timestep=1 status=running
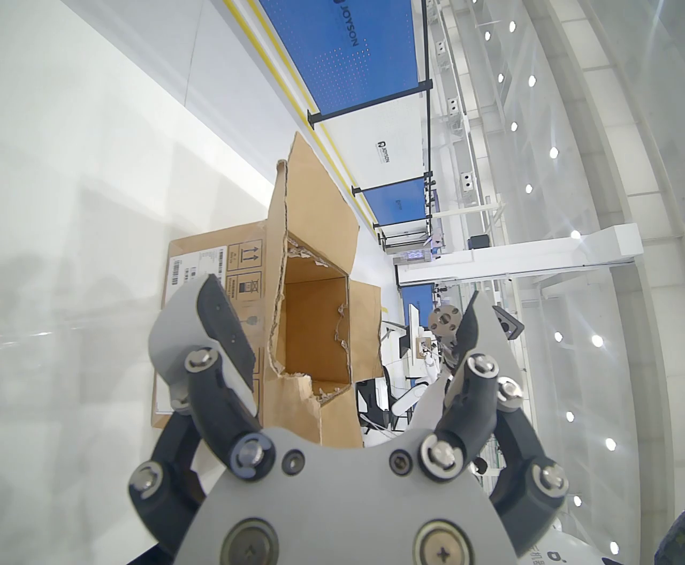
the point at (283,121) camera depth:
196 cm
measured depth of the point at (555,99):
472 cm
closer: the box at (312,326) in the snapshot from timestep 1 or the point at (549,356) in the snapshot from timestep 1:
the box at (312,326) in the snapshot from timestep 1
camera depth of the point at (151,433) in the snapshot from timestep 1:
29 cm
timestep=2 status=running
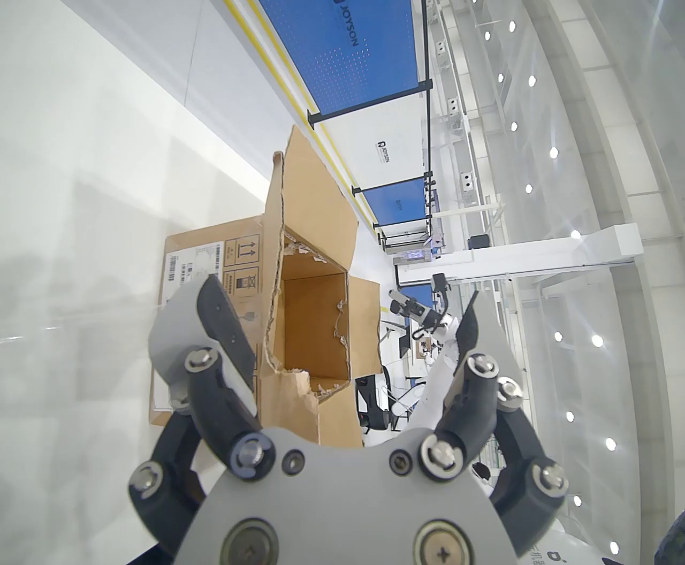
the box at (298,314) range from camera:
59 cm
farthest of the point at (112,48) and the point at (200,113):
the point at (200,113)
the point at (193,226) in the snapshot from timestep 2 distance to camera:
38 cm
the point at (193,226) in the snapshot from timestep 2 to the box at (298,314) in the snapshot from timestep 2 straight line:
29 cm
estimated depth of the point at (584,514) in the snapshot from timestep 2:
476 cm
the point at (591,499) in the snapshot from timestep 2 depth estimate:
466 cm
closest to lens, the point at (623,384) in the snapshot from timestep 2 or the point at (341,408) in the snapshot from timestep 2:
the point at (341,408) in the snapshot from timestep 2
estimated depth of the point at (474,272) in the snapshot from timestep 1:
551 cm
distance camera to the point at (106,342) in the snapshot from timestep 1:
26 cm
